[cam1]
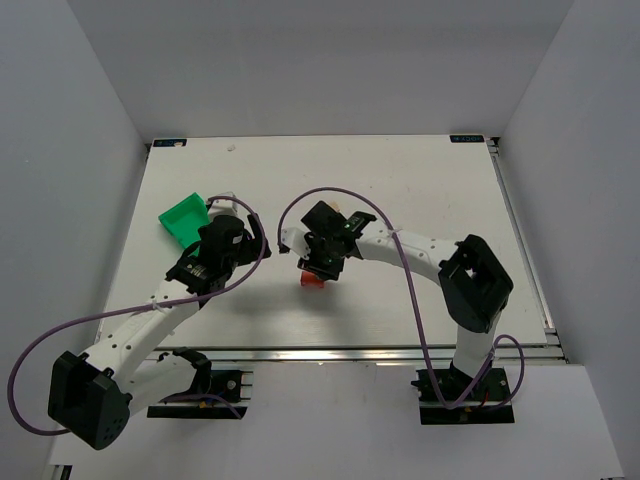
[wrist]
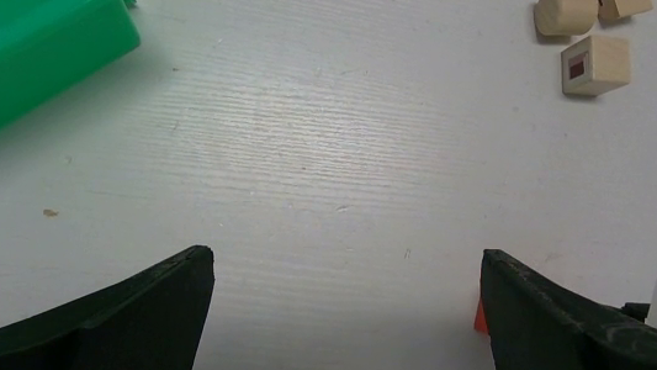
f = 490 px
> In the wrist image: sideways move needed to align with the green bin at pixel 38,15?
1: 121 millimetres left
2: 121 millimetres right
1
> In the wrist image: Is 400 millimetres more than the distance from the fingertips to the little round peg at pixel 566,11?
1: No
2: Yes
2
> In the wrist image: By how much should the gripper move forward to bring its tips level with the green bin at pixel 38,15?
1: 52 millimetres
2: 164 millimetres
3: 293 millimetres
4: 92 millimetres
4
